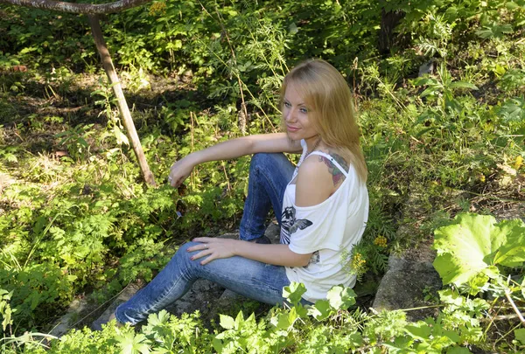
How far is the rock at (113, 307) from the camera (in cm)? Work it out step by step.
Opposite edges: (140, 281), (92, 329)
Actual size ≈ 38.6 cm
Size in the image = √((140 - 92)² + (329 - 281)²) = 68 px
Focal length ≈ 550 px
Distance from the camera = focal length × actual size / size in the image = 550 × 38.6 / 68 = 312.2 cm
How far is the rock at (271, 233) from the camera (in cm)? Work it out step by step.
Opposite edges: (273, 220), (272, 243)
Actual size ≈ 14.0 cm
Size in the image = √((273 - 272)² + (243 - 220)²) = 23 px
Distance from the camera = focal length × actual size / size in the image = 550 × 14.0 / 23 = 334.8 cm
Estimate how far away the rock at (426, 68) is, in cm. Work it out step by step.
Opposite edges: (434, 59), (418, 76)
Actual size ≈ 19.0 cm
Size in the image = √((434 - 418)² + (76 - 59)²) = 23 px
Distance from the camera = focal length × actual size / size in the image = 550 × 19.0 / 23 = 454.3 cm
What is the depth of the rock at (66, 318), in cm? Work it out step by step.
Opposite edges: (85, 298), (54, 335)
Actual size ≈ 26.9 cm
Size in the image = √((85 - 54)² + (335 - 298)²) = 48 px
Distance from the camera = focal length × actual size / size in the image = 550 × 26.9 / 48 = 308.2 cm
